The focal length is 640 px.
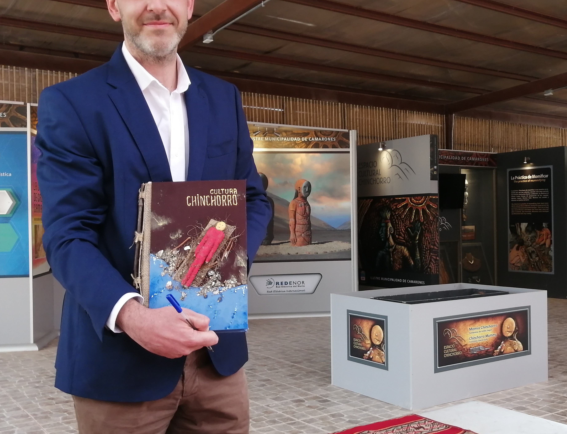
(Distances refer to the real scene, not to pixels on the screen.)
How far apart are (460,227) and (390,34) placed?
16.1 ft

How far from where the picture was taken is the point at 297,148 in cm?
1085

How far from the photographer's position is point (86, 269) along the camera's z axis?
4.32 feet

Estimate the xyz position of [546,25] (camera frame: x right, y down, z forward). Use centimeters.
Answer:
(435, -316, 1045)

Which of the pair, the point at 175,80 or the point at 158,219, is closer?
the point at 158,219

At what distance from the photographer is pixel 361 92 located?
14.4 metres

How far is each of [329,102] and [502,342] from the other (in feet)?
29.7

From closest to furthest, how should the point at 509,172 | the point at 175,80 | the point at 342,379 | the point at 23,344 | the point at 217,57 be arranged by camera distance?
the point at 175,80 < the point at 342,379 < the point at 23,344 < the point at 217,57 < the point at 509,172

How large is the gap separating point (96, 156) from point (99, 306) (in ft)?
1.15

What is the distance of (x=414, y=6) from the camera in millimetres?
9538

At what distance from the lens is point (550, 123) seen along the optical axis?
1742 centimetres

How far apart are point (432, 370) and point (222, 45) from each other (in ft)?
25.0

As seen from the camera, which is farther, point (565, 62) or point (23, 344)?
point (565, 62)

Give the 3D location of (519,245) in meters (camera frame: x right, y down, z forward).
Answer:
(5.12, 0.61, 13.67)

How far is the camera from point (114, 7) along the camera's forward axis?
4.94ft

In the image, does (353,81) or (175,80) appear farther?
(353,81)

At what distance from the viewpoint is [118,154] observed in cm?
142

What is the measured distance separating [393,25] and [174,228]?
31.9 feet

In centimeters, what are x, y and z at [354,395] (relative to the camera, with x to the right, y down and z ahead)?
(65, 162, 575)

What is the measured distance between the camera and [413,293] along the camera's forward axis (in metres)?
6.12

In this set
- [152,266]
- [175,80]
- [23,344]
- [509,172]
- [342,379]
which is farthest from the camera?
[509,172]

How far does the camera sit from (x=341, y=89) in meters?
14.1

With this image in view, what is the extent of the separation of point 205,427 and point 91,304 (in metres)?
0.55
